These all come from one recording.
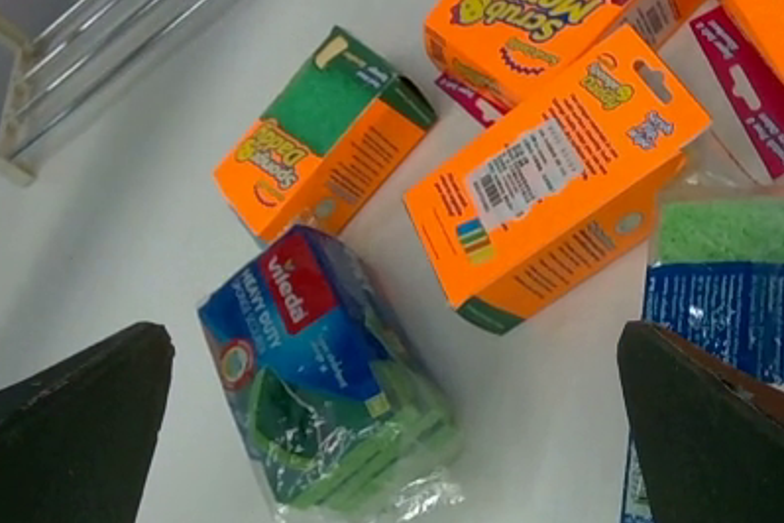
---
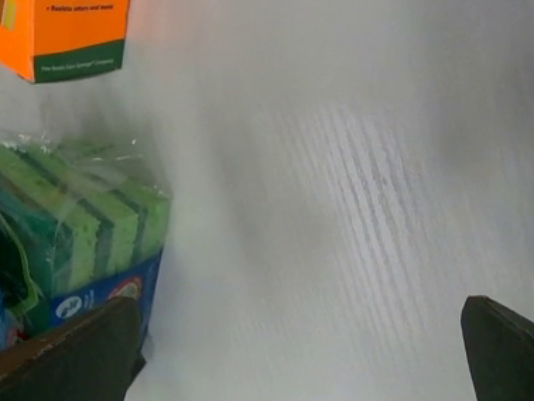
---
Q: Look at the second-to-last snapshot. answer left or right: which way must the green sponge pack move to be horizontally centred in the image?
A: left
